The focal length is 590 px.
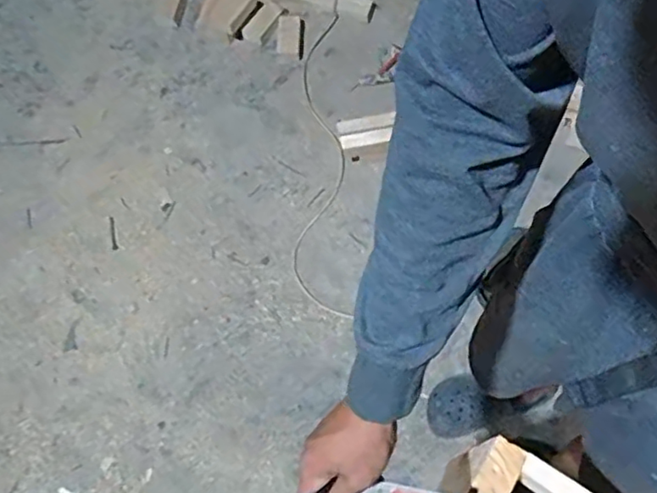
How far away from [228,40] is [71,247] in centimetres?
71.2

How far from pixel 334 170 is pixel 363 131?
0.159 meters

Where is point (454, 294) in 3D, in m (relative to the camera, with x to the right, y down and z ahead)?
(0.103, 0.037, 0.469)

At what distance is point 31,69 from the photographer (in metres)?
1.906

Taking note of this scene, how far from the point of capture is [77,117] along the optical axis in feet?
5.720

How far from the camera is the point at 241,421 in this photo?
4.510 ft

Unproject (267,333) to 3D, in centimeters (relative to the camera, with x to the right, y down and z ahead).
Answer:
(-13.2, 19.9, 145.8)

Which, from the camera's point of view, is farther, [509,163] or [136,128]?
[136,128]

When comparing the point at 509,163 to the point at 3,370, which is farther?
the point at 3,370

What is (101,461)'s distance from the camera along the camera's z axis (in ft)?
4.636

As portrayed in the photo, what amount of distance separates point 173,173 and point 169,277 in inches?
11.43

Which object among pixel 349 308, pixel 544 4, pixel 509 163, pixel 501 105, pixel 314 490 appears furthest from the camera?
pixel 349 308

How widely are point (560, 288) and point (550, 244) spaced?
43 mm

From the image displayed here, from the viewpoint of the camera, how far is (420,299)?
0.456 metres

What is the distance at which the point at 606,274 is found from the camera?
1.571 feet

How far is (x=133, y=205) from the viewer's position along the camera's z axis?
1628 mm

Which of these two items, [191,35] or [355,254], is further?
[191,35]

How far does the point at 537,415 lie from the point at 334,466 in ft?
2.984

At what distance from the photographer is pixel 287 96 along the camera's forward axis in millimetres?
1695

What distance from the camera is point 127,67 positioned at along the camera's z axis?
71.40 inches

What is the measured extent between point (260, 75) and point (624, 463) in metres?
1.420

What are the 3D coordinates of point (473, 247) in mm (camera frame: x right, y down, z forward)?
(115, 0, 453)

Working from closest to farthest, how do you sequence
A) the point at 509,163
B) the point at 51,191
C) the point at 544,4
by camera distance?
the point at 544,4 → the point at 509,163 → the point at 51,191
